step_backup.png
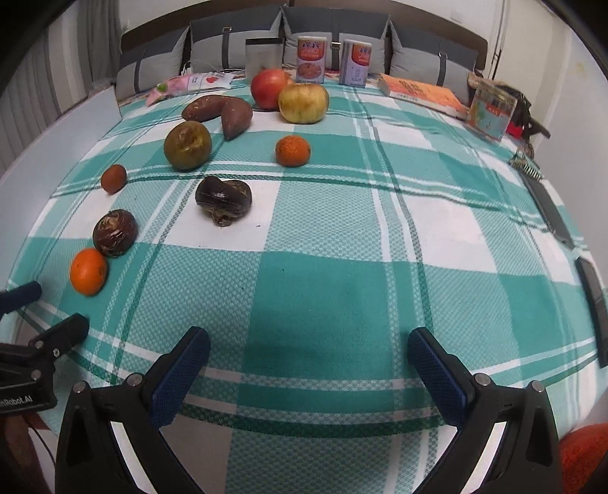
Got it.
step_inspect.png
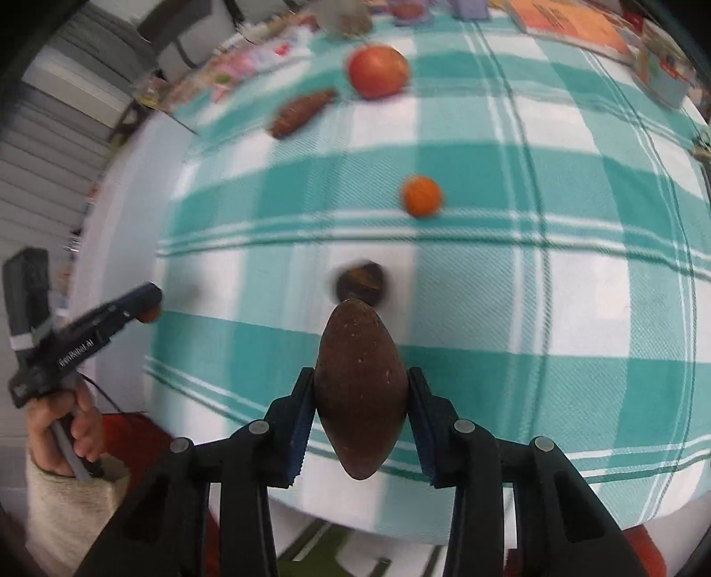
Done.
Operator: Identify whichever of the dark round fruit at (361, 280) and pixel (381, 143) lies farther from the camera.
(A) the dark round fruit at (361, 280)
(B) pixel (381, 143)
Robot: (B) pixel (381, 143)
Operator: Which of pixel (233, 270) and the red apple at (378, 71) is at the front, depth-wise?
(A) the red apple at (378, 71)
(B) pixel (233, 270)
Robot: (A) the red apple at (378, 71)
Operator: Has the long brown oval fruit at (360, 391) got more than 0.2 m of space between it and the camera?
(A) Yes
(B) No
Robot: (B) No
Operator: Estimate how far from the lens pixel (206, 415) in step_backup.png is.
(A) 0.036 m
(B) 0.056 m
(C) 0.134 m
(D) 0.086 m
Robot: (D) 0.086 m
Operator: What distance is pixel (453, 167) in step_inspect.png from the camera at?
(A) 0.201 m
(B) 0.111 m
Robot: (A) 0.201 m
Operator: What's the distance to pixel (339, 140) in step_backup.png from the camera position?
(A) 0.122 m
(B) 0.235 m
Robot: (B) 0.235 m
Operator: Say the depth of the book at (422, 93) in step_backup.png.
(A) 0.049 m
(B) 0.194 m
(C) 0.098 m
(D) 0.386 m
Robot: (D) 0.386 m
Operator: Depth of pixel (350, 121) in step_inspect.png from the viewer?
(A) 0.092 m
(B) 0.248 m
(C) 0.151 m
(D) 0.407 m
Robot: (B) 0.248 m
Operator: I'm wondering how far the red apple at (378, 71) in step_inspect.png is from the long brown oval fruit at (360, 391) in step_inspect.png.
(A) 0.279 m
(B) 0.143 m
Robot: (A) 0.279 m
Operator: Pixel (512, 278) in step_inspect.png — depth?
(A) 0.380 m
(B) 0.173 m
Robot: (B) 0.173 m
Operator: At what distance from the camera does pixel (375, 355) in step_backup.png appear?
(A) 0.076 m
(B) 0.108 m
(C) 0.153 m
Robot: (B) 0.108 m
